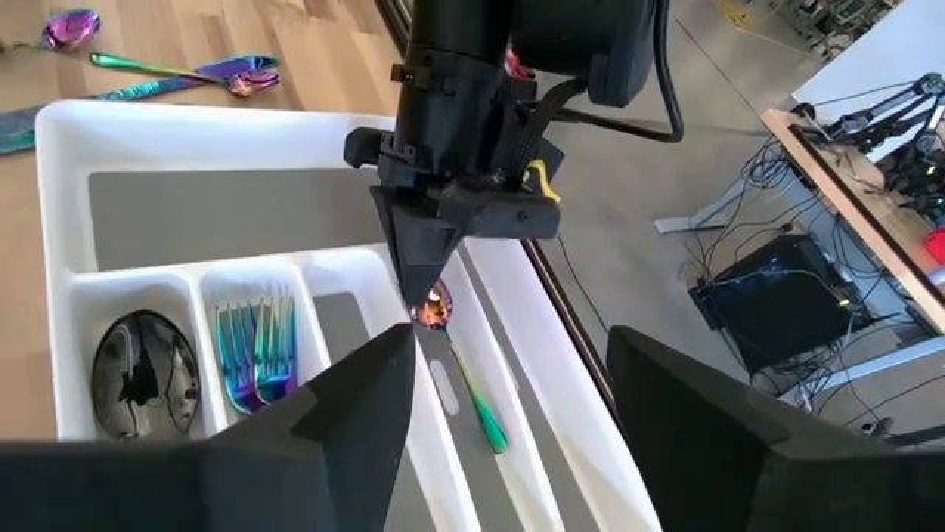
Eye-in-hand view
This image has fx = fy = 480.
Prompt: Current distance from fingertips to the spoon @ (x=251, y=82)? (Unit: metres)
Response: The spoon @ (x=251, y=82) is 0.421 metres away.

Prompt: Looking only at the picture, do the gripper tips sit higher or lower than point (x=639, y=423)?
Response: In the picture, the gripper tips appear higher than point (x=639, y=423).

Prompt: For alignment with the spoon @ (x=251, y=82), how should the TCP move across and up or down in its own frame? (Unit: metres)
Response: The gripper should go 0.206 metres to the left and 0.057 metres up.

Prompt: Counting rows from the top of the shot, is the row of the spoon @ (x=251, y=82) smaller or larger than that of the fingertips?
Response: The row number is smaller for the spoon @ (x=251, y=82).

